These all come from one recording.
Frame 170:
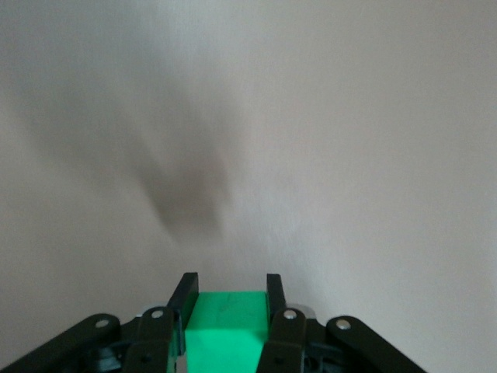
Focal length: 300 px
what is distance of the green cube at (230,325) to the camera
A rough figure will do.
approximately 13cm
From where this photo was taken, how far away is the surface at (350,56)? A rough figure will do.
approximately 21cm
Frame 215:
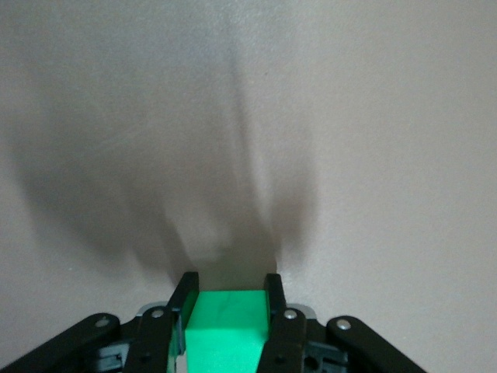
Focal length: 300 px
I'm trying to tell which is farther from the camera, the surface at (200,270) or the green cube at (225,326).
the surface at (200,270)
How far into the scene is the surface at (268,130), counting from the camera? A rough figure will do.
approximately 15cm
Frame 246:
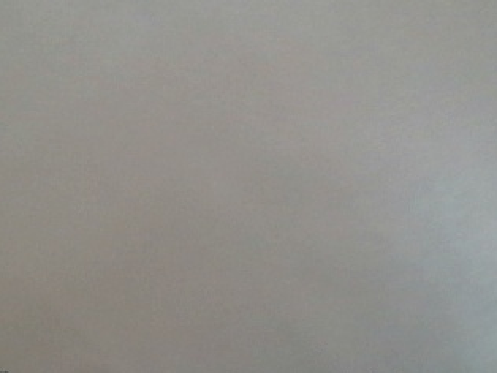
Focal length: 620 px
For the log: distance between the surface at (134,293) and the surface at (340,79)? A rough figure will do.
approximately 23cm
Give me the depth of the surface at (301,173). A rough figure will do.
approximately 46cm
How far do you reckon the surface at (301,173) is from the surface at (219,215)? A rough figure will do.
approximately 7cm
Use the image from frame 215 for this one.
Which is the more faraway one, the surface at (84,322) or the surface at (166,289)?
the surface at (166,289)
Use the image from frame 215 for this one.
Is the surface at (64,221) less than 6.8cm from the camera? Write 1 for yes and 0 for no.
0
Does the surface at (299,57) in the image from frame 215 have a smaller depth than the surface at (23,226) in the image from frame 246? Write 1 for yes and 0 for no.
1
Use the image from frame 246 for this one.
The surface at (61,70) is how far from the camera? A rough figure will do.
approximately 45cm
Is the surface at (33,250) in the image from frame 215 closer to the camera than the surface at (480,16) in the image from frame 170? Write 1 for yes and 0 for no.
1
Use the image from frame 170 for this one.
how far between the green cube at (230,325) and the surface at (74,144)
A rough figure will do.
approximately 16cm
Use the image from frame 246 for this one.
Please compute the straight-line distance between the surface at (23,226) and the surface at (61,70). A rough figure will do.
approximately 13cm
